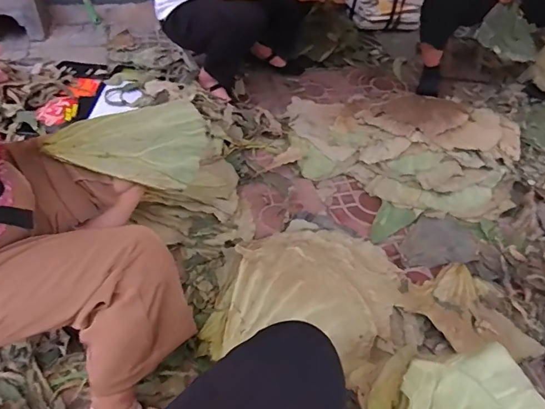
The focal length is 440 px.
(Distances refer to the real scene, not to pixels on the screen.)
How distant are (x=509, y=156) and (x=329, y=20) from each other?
907 mm

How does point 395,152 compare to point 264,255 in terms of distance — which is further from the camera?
point 395,152

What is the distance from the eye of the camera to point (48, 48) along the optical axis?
6.796 feet

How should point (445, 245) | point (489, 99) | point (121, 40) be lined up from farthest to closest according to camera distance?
point (121, 40) > point (489, 99) > point (445, 245)

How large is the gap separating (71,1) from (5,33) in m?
0.34

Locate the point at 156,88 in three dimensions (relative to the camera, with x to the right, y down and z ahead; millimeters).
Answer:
(-426, -430, 1644)

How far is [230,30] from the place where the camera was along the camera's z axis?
1.45 m

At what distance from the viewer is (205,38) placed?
4.914ft

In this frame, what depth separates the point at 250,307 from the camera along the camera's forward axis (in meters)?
0.96

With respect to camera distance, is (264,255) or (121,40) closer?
(264,255)

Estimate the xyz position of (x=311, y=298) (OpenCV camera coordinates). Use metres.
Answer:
(0.086, 0.206, 0.969)

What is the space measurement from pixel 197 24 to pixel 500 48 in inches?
42.37

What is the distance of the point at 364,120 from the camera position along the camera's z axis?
5.200ft

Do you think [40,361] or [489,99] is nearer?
[40,361]

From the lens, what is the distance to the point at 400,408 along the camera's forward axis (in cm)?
63.3

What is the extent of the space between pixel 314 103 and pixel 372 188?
1.648 ft

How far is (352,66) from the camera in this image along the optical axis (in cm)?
199.8

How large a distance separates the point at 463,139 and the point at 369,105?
0.37 meters

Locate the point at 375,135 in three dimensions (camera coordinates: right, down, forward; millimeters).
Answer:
(355, -237, 1508)

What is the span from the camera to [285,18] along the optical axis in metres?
1.72

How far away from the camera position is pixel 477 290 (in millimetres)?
1175

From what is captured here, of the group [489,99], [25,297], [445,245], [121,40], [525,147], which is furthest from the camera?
[121,40]

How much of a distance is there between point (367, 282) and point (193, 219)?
1.644 feet
